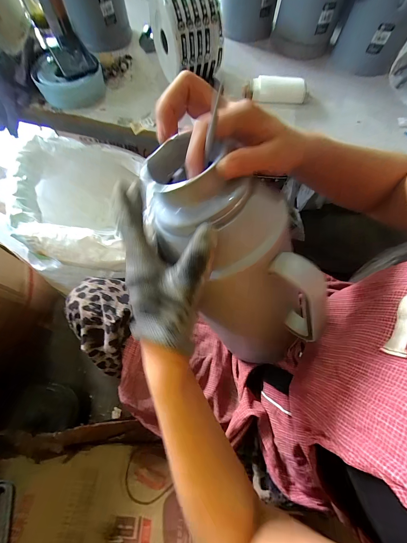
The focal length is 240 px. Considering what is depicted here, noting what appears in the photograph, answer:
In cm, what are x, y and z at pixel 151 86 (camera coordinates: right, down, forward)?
(-13.9, -48.5, 62.1)

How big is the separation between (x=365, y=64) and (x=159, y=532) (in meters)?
1.252

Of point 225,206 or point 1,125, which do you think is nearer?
point 225,206

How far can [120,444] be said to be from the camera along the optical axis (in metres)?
0.661

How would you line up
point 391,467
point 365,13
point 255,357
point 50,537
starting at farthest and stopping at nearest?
point 365,13 > point 50,537 > point 255,357 > point 391,467

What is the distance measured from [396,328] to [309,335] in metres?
0.096

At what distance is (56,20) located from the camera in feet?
2.078

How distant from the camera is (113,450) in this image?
652 millimetres

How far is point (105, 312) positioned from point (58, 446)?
1.585ft

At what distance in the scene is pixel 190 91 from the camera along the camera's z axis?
0.198 meters

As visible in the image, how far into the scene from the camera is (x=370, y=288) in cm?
27.6

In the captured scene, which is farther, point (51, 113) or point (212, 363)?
point (51, 113)

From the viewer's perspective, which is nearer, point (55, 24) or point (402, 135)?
point (402, 135)

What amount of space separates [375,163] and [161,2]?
1.732ft

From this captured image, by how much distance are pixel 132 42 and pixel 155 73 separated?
4.71 inches

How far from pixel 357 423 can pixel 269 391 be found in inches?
8.21

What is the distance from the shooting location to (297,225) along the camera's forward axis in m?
1.133

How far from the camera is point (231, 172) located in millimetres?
191

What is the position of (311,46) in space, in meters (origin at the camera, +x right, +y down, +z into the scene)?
(0.291, -0.607, 0.653)

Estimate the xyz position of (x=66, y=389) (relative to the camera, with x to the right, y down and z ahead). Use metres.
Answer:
(-0.399, 0.343, 0.668)

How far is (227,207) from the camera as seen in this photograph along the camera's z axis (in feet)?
0.640

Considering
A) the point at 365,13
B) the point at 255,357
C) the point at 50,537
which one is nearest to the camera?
the point at 255,357

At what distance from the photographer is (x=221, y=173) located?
0.186 m
